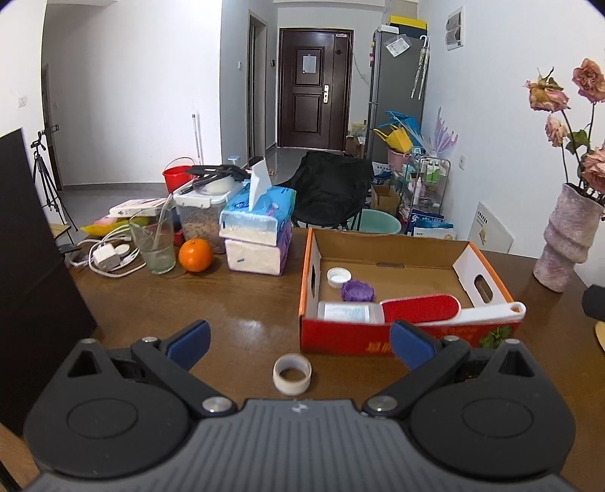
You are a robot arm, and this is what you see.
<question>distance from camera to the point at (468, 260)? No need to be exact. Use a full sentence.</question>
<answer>Measured from the camera, the point at (468, 260) is 0.48 meters away.</answer>
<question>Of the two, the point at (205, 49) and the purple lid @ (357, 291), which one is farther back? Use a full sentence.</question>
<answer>As for the point at (205, 49) and the purple lid @ (357, 291), the farther away is the point at (205, 49).</answer>
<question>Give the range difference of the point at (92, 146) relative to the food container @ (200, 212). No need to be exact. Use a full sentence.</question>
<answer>With the food container @ (200, 212) set to zero depth, the point at (92, 146) sits at 2.17 meters.</answer>
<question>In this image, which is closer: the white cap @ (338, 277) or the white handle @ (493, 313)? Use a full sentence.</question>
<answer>Measured from the camera, the closer of the white cap @ (338, 277) and the white handle @ (493, 313) is the white handle.</answer>
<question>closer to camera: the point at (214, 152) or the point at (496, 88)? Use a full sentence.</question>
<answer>Between the point at (214, 152) and the point at (496, 88), the lens is nearest to the point at (496, 88).</answer>
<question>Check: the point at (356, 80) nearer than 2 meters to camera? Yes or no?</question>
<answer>no</answer>
